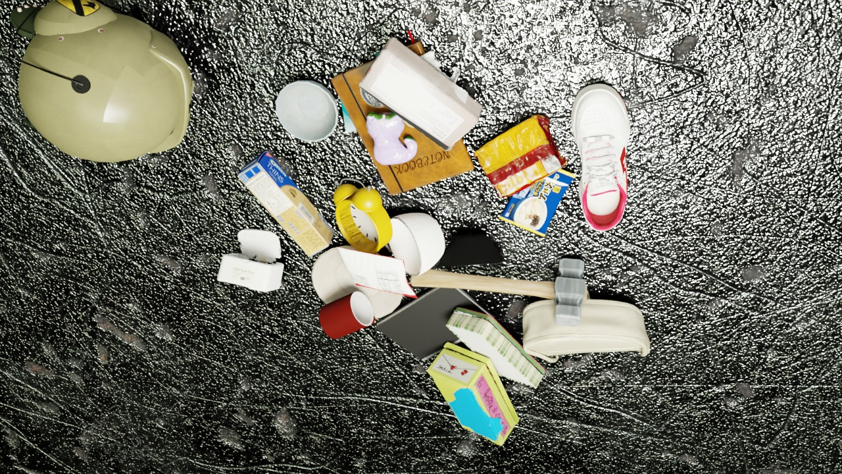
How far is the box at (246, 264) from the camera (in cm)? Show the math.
Opposite edges: (219, 268), (283, 268)
Real span ≈ 12.9 cm
Span in the image = 283 - 219 = 64 px
Focal length ≈ 600 px
Distance = focal length * real span / span in the image = 600 * 12.9 / 64 = 120.9 cm
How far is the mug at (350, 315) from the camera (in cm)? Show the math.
Opposite edges: (321, 327), (371, 304)
Real span ≈ 11.1 cm
Span in the image = sqrt((371 - 321)^2 + (327 - 304)^2) = 55 px
Distance = focal length * real span / span in the image = 600 * 11.1 / 55 = 121.1 cm
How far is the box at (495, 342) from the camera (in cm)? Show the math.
Opposite edges: (454, 309), (539, 383)
Real span ≈ 22.2 cm
Span in the image = sqrt((539 - 454)^2 + (383 - 309)^2) = 113 px
Distance = focal length * real span / span in the image = 600 * 22.2 / 113 = 117.9 cm
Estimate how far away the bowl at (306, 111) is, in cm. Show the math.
Opposite edges: (275, 111), (338, 111)
Real span ≈ 10.5 cm
Span in the image = 338 - 275 = 63 px
Distance = focal length * real span / span in the image = 600 * 10.5 / 63 = 100.0 cm
